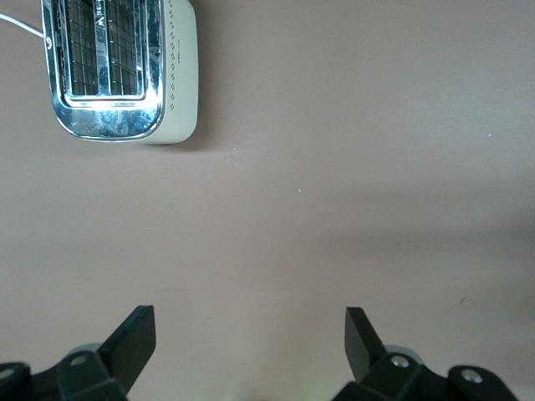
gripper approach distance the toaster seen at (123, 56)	11.5 in.
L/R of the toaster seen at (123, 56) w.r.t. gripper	Left.
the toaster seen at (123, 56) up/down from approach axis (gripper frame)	9.4 in up.
